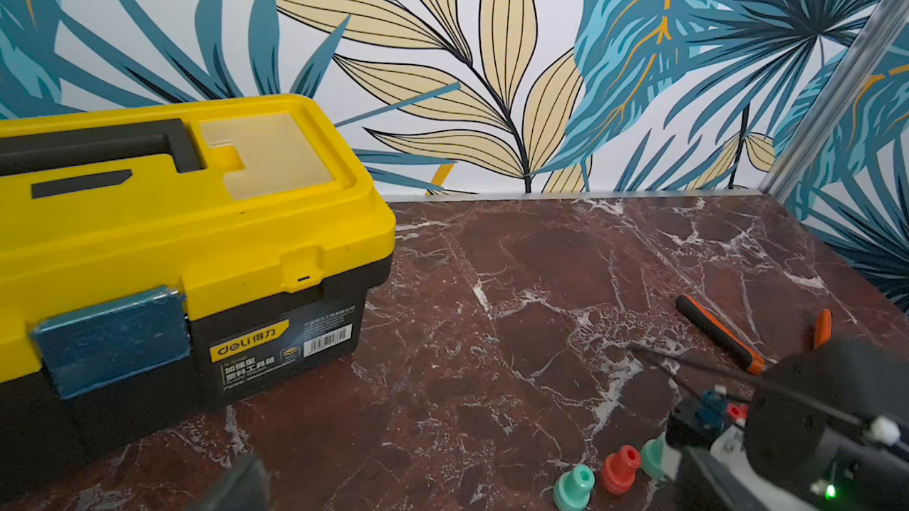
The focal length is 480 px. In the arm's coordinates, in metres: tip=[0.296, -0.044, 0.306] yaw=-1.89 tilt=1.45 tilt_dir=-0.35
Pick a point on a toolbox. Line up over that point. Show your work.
Toolbox: at (53, 282)
Spot straight below the gripper: below the picture
Error right in the picture ≈ -0.188 m
Error up in the picture ≈ 0.126 m
Picture right, in the arm's axes = (cos(yaw), sin(yaw)) = (cos(-1.89), sin(-1.89)) = (-0.314, -0.949)
Picture up, in the arm's axes = (-sin(yaw), cos(yaw)) = (0.949, -0.314)
Move = error right * picture right + error up * picture up = -0.188 * (-0.314, -0.949) + 0.126 * (0.949, -0.314) = (0.179, 0.139) m
Target = tip + move = (0.296, -0.044) + (0.179, 0.139) = (0.475, 0.095) m
Distance to move = sqrt(0.179^2 + 0.139^2) = 0.227 m
Lined up to begin with (within 0.02 m)? 0.227 >= 0.02, so no
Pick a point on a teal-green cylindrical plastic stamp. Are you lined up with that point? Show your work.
Teal-green cylindrical plastic stamp: at (575, 484)
Spot straight below the gripper: below the picture
Error right in the picture ≈ 0.145 m
Error up in the picture ≈ 0.139 m
Picture right, in the arm's axes = (cos(yaw), sin(yaw)) = (cos(-1.89), sin(-1.89)) = (-0.314, -0.949)
Picture up, in the arm's axes = (-sin(yaw), cos(yaw)) = (0.949, -0.314)
Move = error right * picture right + error up * picture up = 0.145 * (-0.314, -0.949) + 0.139 * (0.949, -0.314) = (0.086, -0.181) m
Target = tip + move = (0.296, -0.044) + (0.086, -0.181) = (0.382, -0.225) m
Distance to move = sqrt(0.086^2 + (-0.181)^2) = 0.200 m
Lined up (within 0.02 m)? 0.200 >= 0.02, so no
